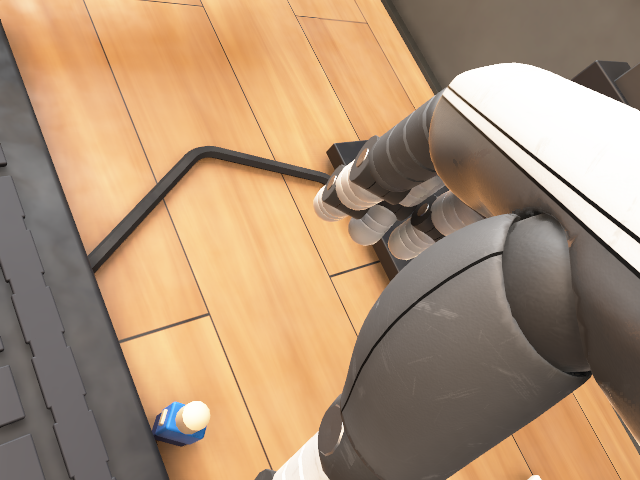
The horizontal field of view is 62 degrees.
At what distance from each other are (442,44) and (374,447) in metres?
2.08

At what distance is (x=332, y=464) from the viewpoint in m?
0.13

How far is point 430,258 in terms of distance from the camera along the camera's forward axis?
0.11 metres

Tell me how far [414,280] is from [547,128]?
42 millimetres

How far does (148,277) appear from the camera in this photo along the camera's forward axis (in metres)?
0.41

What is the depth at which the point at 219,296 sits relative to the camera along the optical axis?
1.442 feet

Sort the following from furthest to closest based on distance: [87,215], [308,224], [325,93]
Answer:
[325,93], [308,224], [87,215]

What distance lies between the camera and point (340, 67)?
2.201 feet

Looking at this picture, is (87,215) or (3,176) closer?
(3,176)

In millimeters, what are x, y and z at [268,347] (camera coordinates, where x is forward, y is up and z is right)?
(442, -89, -43)

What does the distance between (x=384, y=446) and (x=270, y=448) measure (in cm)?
30.9

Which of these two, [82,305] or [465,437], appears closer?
[465,437]

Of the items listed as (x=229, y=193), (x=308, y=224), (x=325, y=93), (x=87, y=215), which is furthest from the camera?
(x=325, y=93)

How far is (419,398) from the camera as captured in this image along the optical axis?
4.33 inches

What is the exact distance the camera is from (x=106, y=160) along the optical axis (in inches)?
17.36

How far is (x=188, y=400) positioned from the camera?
0.39m

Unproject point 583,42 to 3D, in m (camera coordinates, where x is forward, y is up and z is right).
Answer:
(1.625, 0.602, 0.803)

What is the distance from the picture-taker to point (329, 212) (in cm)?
27.1

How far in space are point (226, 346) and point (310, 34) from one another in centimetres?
42.6

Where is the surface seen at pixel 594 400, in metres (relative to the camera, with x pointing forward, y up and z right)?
(0.638, -0.192, 0.328)

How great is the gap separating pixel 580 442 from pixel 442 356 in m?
0.59

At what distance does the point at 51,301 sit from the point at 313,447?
26.2 centimetres
